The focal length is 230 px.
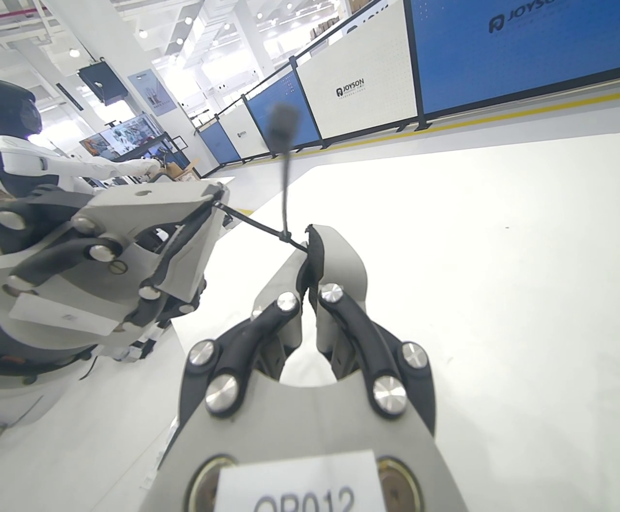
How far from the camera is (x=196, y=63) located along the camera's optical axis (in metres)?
4.55

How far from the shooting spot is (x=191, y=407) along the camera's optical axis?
2.36 inches

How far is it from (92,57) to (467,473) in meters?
6.25

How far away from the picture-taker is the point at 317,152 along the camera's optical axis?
3.02 meters

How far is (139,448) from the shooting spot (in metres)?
1.03

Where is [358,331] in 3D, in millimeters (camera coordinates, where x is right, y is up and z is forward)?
(15, -28, 71)

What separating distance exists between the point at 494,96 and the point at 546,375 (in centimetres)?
239.2

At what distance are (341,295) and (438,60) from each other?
8.209 ft

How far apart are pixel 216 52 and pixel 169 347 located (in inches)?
226.99

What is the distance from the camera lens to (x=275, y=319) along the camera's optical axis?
0.254ft

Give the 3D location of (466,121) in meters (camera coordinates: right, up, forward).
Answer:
(1.294, 1.041, 1.866)

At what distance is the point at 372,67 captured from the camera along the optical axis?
2100mm

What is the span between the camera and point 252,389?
62mm

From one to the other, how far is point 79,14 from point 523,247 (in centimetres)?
608.4

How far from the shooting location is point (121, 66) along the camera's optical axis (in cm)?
379.7

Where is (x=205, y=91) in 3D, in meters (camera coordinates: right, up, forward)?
(-2.379, 3.347, 4.734)

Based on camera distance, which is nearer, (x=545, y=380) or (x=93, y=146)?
(x=545, y=380)

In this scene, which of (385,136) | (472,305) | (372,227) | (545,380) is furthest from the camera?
(385,136)

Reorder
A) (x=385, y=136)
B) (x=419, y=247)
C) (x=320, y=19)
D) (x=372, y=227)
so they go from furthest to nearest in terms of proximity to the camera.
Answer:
(x=320, y=19) → (x=385, y=136) → (x=372, y=227) → (x=419, y=247)

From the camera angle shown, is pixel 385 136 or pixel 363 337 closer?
pixel 363 337

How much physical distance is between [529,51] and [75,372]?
4135 mm

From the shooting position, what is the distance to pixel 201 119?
4.91 meters

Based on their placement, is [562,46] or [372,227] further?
[562,46]
